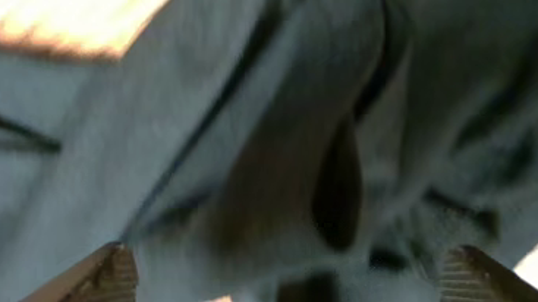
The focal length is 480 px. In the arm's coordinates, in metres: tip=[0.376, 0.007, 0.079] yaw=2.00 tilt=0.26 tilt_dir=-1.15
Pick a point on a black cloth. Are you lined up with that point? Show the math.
Black cloth: at (358, 112)
Where the gripper would land: (344, 114)
Offset right in the image ≈ 0.004 m
Offset up in the image ≈ 0.000 m
Image right, in the arm's axes = (cos(yaw), sin(yaw)) = (cos(2.00), sin(2.00)) = (-0.416, 0.909)
Image up, in the arm's axes = (-sin(yaw), cos(yaw)) = (-0.909, -0.416)
Move = offset right · image right + offset up · image up = 0.004 · (-0.416, 0.909) + 0.000 · (-0.909, -0.416) = (-0.002, 0.004) m
Goal = tip + move = (0.376, 0.007) + (-0.002, 0.004) = (0.374, 0.011) m
Distance to move = √((-0.002)² + 0.004²) = 0.004 m
Lined up (within 0.02 m)? 0.004 < 0.02, so yes
